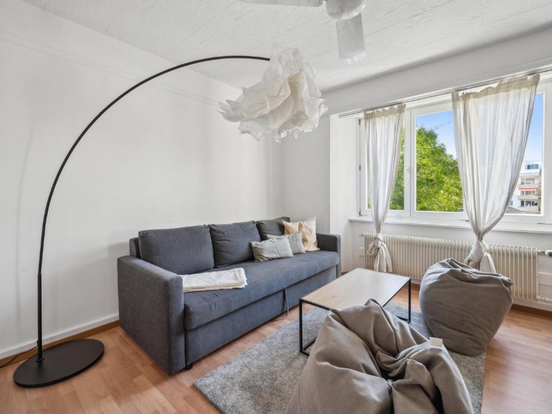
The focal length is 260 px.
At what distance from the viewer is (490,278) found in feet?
6.38

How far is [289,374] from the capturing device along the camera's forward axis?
66.9 inches

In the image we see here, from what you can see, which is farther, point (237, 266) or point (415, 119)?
point (415, 119)

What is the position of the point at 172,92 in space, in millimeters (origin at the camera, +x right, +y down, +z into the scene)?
(-1099, -1223, 2757)

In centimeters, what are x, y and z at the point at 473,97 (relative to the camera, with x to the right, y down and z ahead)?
(211, -117, 276)

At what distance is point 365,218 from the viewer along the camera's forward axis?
377cm

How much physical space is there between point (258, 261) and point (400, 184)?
7.23 feet

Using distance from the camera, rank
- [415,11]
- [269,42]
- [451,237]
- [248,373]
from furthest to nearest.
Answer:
[451,237], [269,42], [415,11], [248,373]

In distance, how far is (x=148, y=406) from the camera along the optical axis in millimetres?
1480

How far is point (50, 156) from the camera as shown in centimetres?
203

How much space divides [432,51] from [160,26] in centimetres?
260

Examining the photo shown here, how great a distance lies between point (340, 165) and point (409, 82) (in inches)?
50.8

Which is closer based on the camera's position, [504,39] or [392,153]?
[504,39]

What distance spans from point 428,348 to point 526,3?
8.57 feet

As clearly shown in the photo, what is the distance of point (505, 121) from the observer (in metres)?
2.59

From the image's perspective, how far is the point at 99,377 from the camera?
1707 millimetres

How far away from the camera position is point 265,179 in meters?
3.90

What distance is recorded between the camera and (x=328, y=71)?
3013mm

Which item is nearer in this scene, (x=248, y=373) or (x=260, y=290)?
(x=248, y=373)

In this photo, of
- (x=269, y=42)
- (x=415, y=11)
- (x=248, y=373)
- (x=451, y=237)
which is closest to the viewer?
(x=248, y=373)

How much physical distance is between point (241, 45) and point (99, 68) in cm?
127

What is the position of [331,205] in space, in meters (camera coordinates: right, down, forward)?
(0.78, -0.02, 3.59)

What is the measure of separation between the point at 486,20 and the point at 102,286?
4.00 metres
